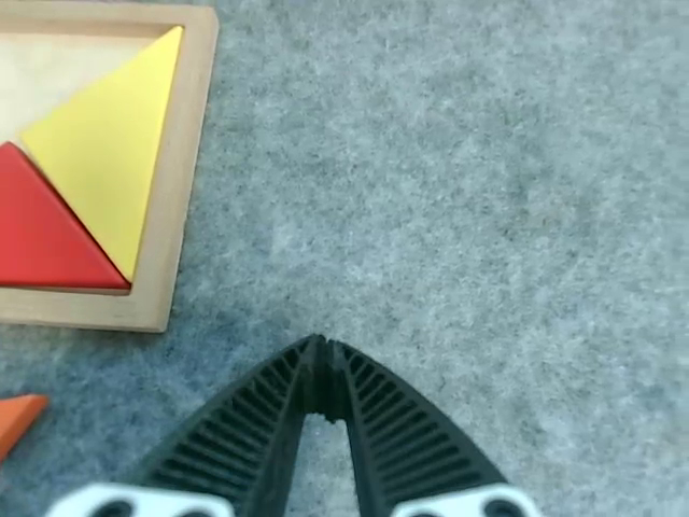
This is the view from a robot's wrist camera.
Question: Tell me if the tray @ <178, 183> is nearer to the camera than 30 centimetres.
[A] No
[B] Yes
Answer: [B] Yes

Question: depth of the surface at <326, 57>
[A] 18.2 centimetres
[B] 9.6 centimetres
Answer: [A] 18.2 centimetres

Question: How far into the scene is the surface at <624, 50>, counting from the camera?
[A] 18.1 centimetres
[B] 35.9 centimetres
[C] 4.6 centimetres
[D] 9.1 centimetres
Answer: [A] 18.1 centimetres

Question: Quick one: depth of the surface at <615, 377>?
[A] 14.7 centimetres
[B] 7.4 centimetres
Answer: [A] 14.7 centimetres

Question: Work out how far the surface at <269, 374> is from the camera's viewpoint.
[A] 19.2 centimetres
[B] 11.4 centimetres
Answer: [B] 11.4 centimetres

